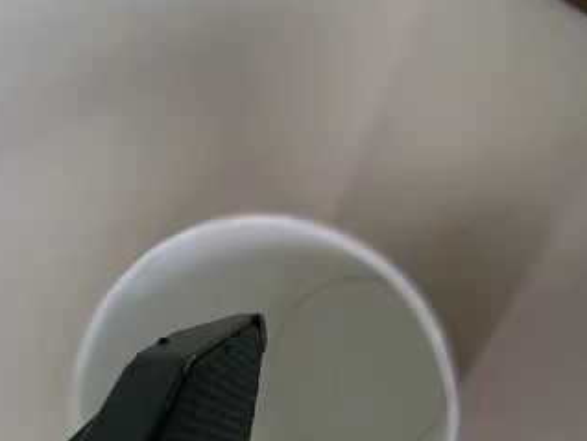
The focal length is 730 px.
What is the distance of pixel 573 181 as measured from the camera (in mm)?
192

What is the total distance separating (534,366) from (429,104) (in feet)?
0.260

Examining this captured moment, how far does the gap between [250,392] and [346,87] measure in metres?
0.134

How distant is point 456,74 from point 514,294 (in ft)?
0.210

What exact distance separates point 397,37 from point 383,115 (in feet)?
0.074

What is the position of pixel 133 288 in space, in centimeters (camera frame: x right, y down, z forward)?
(-3.0, 1.3, 14.6)

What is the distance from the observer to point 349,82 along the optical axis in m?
0.214

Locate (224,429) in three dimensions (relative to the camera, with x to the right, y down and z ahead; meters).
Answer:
(-0.008, 0.025, 0.086)

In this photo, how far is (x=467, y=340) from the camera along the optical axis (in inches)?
7.69

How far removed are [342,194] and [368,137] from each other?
1.8 centimetres

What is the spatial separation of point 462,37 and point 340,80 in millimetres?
37

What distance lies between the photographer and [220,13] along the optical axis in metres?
0.228

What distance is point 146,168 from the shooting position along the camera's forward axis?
0.764 ft

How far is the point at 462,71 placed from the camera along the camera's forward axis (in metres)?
0.204

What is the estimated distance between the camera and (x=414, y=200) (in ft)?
0.676

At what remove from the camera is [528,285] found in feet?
0.633

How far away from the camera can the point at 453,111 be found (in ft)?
0.671

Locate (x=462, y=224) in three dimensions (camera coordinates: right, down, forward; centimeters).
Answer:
(4.7, 0.1, 20.1)
